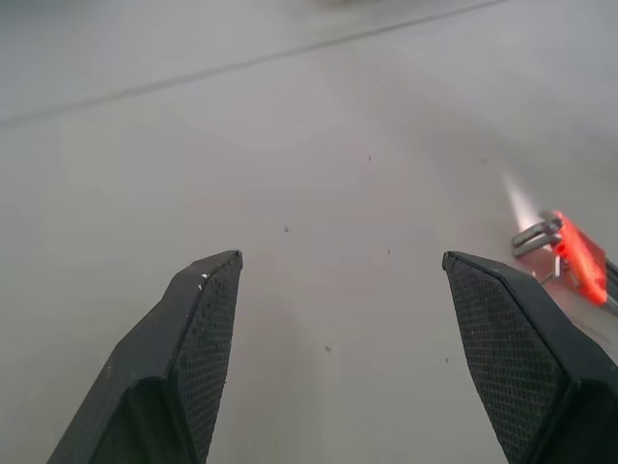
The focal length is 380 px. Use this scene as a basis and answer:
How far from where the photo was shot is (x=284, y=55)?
0.221 metres

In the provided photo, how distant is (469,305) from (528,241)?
0.102 metres

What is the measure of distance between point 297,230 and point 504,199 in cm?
11.1

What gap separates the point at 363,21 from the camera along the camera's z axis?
0.881 ft

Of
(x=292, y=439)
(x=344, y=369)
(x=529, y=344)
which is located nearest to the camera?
(x=529, y=344)

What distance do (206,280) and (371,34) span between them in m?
0.243

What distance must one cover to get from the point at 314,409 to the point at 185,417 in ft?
0.171

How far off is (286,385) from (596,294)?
0.420 feet

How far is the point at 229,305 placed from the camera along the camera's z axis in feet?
0.299

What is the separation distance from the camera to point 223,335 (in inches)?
3.27

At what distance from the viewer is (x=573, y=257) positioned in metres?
0.156

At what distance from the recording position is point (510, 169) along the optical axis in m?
0.205

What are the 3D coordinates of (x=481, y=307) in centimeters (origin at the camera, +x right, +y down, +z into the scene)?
(3.8, 1.6, 8.2)

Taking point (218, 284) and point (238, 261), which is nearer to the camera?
point (218, 284)

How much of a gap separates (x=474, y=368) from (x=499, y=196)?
12.9 cm

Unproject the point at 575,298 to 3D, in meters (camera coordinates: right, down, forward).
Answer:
(0.115, 0.028, 0.162)

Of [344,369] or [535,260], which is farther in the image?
[535,260]

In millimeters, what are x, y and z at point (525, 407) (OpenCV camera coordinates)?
(38, 30, 66)

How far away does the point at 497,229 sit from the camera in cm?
17.5

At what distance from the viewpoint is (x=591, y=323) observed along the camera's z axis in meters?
0.156

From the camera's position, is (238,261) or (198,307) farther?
(238,261)

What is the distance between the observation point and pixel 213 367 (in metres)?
0.074

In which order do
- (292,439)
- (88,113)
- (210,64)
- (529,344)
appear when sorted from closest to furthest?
(529,344)
(292,439)
(88,113)
(210,64)
